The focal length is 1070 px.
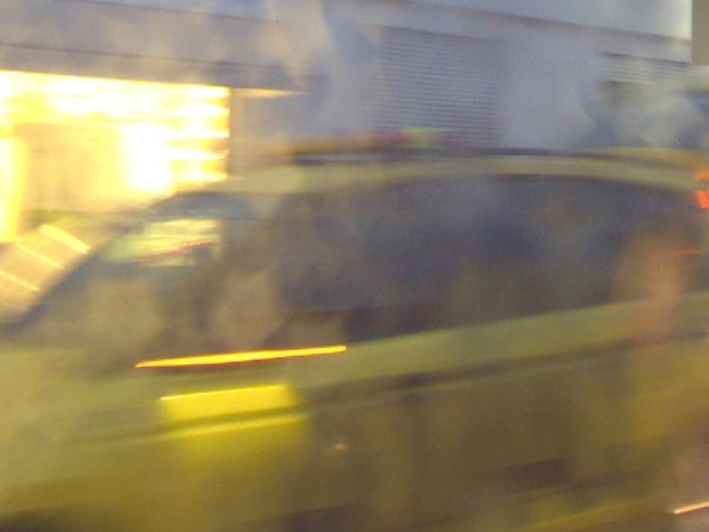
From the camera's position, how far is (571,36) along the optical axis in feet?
42.9

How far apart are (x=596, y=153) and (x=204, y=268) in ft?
5.80

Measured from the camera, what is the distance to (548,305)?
387cm

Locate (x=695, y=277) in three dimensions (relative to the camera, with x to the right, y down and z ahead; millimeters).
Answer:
(1377, 40, 4419)

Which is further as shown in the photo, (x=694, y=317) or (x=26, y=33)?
(x=26, y=33)

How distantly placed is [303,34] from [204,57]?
205 centimetres

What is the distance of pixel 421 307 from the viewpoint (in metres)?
3.55

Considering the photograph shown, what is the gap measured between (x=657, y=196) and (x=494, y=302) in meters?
1.10

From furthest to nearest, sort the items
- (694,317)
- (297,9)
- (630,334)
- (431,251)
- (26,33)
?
(297,9), (26,33), (694,317), (630,334), (431,251)

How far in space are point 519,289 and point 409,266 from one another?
0.49 m

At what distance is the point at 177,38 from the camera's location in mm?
9010

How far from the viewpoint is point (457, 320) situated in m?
3.57

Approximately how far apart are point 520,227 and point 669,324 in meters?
0.70

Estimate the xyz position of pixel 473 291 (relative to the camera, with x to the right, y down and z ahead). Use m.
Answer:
(0.41, 0.08, 3.73)

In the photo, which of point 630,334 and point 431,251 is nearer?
point 431,251

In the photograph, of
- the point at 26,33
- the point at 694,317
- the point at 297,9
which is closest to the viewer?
the point at 694,317

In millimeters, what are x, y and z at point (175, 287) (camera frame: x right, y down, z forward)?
(-515, 59, 3064)

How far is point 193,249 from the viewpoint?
10.3ft

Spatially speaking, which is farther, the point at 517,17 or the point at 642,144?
the point at 517,17

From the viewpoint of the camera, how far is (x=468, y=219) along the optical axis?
149 inches

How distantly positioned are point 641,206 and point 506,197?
75cm

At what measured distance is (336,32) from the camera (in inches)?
439

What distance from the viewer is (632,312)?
13.2 feet
